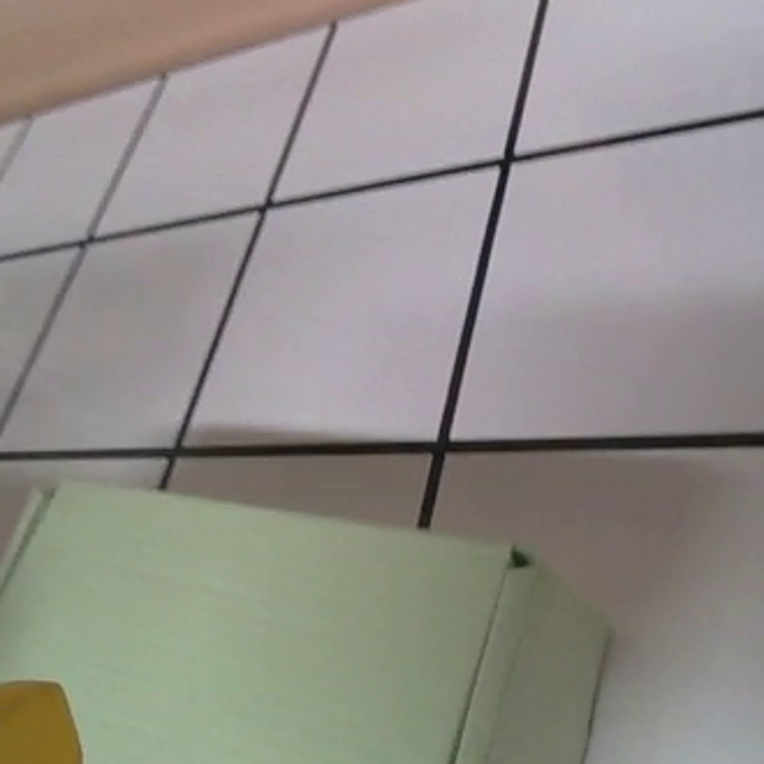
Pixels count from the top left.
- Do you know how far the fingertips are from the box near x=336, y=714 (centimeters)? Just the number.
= 8.3
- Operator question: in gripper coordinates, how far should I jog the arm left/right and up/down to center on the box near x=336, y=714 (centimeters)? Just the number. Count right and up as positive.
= (-2.6, -5.6)
